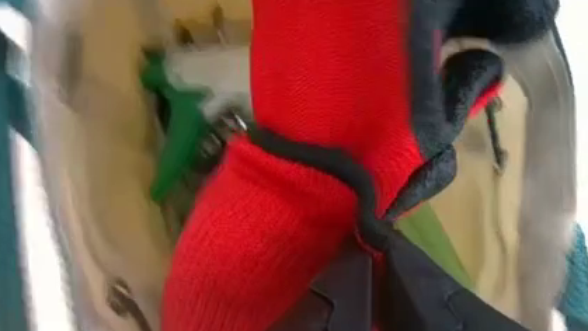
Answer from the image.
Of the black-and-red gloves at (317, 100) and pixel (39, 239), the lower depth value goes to the black-and-red gloves at (317, 100).
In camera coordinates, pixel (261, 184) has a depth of ten centimetres.
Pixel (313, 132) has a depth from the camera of ten centimetres.
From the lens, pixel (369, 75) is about nine centimetres away.
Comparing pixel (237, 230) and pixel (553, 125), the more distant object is pixel (553, 125).
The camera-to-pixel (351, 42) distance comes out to nine centimetres.
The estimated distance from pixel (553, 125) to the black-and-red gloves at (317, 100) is eight centimetres.
